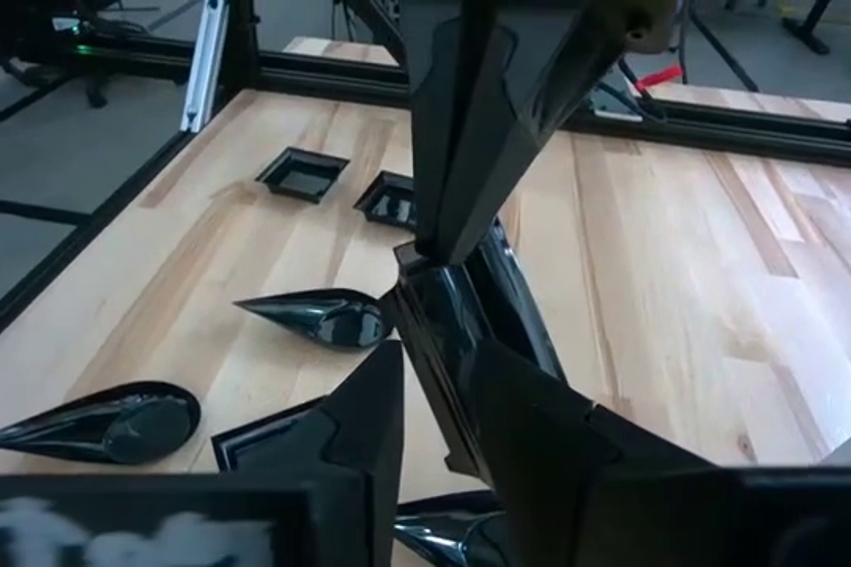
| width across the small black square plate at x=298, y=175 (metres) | 0.058 |
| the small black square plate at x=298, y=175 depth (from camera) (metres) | 0.450 |
